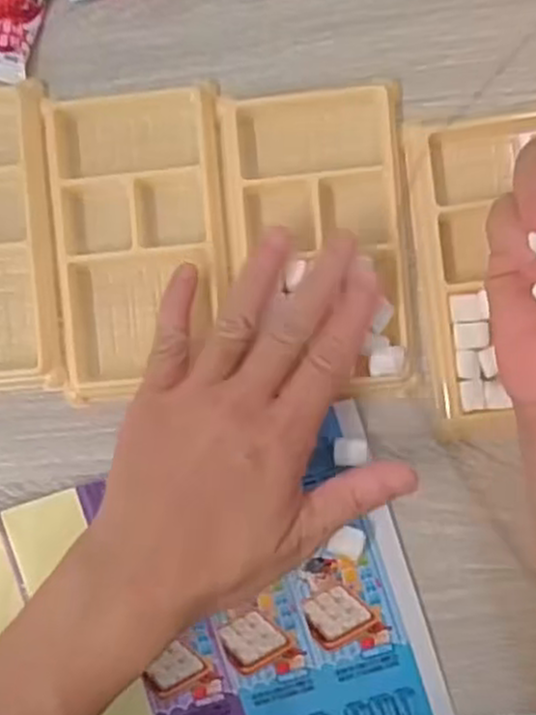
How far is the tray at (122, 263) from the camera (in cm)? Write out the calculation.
Edges: (101, 96), (128, 395)
Physical span ≈ 13.5 cm
Span in the image = √((128 − 101)² + (395 − 96)²) = 300 px
Focal length ≈ 770 px
Depth = focal length × physical span / span in the image = 770 × 13.5 / 300 = 34.6 cm
